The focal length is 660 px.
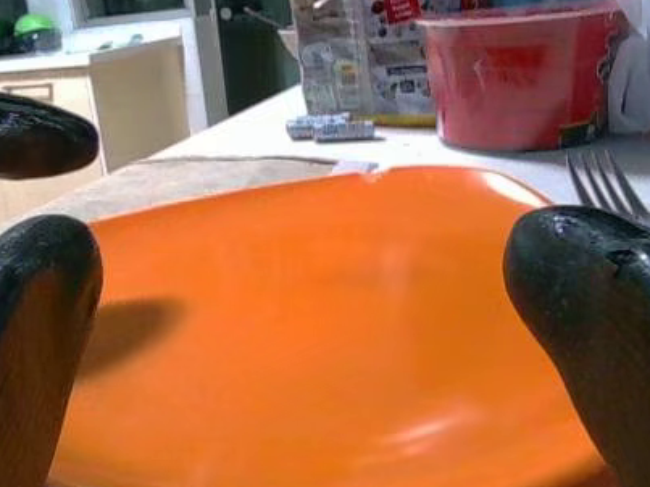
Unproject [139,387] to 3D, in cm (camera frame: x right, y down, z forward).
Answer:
(-5.2, 4.1, 18.1)

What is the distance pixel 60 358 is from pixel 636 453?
70mm

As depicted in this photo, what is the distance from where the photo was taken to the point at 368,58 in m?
0.51

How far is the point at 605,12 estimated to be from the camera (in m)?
0.37

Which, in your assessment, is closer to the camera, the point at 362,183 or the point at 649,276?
the point at 649,276

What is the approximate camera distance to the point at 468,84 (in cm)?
40.3

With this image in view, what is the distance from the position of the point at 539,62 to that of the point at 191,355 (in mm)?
284

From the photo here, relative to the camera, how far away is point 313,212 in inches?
11.40

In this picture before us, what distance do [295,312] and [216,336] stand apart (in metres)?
0.03

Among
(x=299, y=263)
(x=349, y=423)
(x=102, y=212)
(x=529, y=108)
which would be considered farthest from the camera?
(x=529, y=108)

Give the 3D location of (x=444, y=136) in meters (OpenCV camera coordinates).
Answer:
(0.079, -0.073, 0.441)

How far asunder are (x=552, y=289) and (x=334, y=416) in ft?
0.29

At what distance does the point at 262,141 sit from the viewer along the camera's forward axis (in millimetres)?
502

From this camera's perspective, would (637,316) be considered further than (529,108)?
No

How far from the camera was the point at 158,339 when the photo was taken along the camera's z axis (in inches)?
8.06

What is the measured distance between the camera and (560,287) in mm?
91

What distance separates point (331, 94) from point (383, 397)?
0.40 metres

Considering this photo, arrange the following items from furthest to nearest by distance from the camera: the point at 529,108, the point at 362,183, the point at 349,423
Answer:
the point at 529,108
the point at 362,183
the point at 349,423

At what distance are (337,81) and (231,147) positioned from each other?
4.39 inches

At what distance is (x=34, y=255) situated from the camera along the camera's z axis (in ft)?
0.26

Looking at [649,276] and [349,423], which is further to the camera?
[349,423]

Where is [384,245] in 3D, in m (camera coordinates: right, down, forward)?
(0.023, 0.000, 0.259)

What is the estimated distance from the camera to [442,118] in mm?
437
